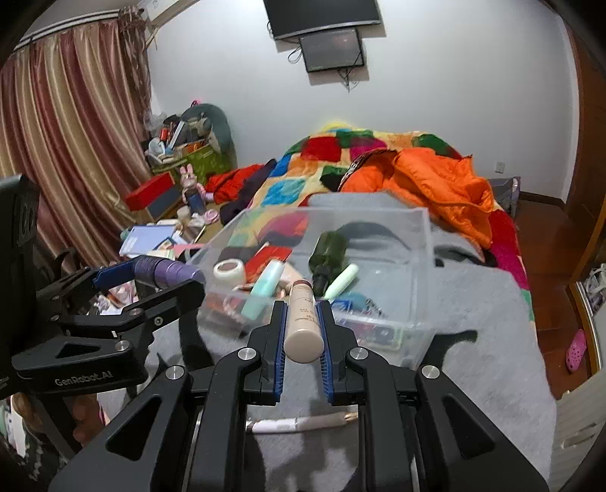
What is the true 3D distance from the spot at (x=126, y=382) to the spot at (x=242, y=260)?
Options: 128 mm | 278 mm
Answer: 278 mm
So how far is the spot at (x=303, y=368) from the spot at (x=282, y=223)?
Options: 423 mm | 903 mm | 93 mm | 198 mm
Answer: 198 mm
Estimate depth: the spot at (x=242, y=260).
Options: 848 mm | 538 mm | 342 mm
Answer: 342 mm
Camera-to-spot at (x=428, y=256) range?
Options: 177 mm | 378 mm
Answer: 177 mm
